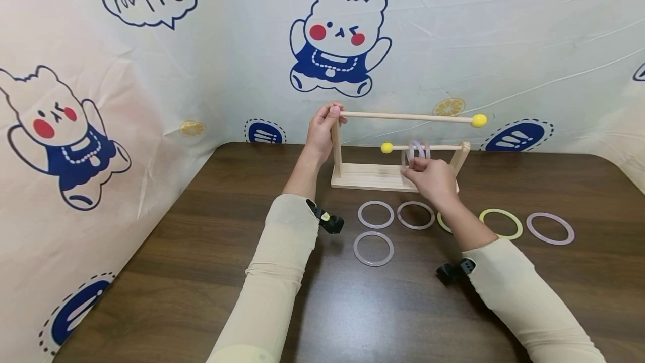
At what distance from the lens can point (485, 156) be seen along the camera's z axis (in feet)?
2.025

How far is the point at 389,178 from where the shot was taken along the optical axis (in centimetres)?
54.8

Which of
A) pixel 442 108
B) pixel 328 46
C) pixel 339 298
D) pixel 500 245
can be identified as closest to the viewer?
pixel 500 245

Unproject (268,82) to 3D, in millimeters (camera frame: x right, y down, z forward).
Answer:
(-141, -244, 531)

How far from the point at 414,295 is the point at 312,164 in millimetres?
287

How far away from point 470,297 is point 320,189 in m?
0.357

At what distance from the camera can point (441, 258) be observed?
41.5 cm

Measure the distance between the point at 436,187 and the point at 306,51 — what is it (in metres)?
0.366

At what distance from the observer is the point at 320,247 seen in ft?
1.475

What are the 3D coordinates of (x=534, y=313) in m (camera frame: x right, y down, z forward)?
(0.246, 0.178, 0.287)

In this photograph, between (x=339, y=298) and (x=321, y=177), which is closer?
(x=339, y=298)

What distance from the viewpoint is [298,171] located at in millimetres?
390

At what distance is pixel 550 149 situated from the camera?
0.580 metres

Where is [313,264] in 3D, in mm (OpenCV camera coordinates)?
(-32, 166, 426)

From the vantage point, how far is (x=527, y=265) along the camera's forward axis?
0.304 metres

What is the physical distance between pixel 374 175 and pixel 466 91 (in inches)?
10.48

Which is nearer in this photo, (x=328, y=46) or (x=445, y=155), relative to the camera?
(x=328, y=46)

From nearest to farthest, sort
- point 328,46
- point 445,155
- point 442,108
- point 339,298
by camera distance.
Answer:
point 339,298 < point 328,46 < point 442,108 < point 445,155

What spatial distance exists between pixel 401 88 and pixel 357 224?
324 mm

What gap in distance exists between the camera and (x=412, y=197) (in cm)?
51.0

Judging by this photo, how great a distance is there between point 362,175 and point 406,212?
0.139 metres

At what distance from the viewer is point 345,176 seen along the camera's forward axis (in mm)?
557

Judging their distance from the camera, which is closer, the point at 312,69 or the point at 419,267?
the point at 419,267
